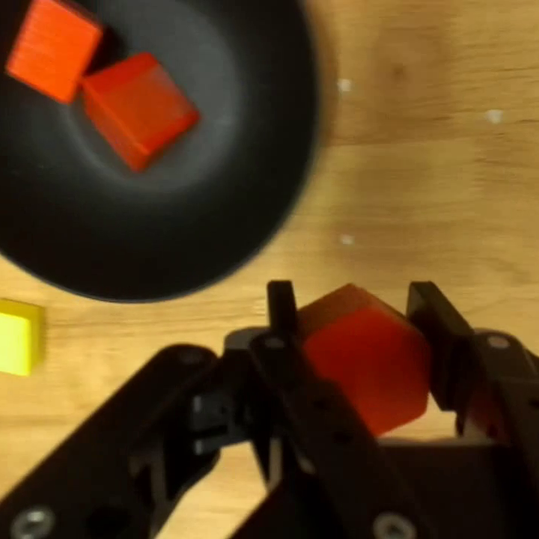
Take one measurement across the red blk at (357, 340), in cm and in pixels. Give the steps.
Real span: about 4.1 cm
Opposite edges: (319, 299), (424, 413)
Apparent span = sqrt((424 - 319)^2 + (413 - 299)^2) = 155 px
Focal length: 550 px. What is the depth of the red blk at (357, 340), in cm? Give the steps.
Distance = focal length * real span / apparent span = 550 * 4.1 / 155 = 14.5 cm
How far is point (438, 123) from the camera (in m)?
0.266
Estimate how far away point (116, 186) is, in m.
0.288
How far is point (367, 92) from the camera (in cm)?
26.5
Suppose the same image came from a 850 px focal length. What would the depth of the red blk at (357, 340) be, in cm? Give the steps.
Distance = focal length * real span / apparent span = 850 * 4.1 / 155 = 22.5 cm
